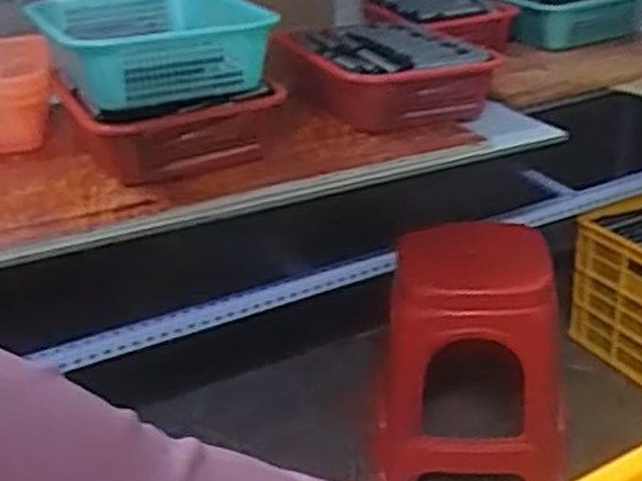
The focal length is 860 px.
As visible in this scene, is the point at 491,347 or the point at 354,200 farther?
the point at 354,200

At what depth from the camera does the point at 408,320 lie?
4.624 ft

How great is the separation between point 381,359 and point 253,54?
38.08 inches

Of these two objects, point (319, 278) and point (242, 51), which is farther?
point (319, 278)

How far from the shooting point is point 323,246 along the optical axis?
2014mm

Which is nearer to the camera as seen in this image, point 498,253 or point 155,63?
point 155,63

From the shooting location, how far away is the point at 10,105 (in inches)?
51.85

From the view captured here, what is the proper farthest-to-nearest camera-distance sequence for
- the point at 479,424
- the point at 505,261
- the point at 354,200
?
the point at 354,200 > the point at 479,424 > the point at 505,261

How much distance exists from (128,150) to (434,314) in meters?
0.548

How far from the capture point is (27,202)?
1.159 metres

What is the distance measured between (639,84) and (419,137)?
0.477 m

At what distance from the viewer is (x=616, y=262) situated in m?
1.746

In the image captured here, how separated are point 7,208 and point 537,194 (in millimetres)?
1143

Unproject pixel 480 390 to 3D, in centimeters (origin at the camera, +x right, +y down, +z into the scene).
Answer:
(30.9, 29.0, 163.9)

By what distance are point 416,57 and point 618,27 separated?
623mm

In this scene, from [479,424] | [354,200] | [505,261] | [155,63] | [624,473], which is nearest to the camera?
[624,473]

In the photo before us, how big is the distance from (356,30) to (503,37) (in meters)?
0.422

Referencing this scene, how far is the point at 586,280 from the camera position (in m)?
1.848

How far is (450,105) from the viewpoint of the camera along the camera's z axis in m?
1.402

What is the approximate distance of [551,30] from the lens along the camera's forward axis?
1.831m

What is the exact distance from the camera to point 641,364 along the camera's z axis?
1.777 m

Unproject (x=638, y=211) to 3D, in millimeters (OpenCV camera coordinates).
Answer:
(694, -62, 1871)

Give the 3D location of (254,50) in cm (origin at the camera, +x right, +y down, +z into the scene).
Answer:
(-8.9, -25.6, 116.8)
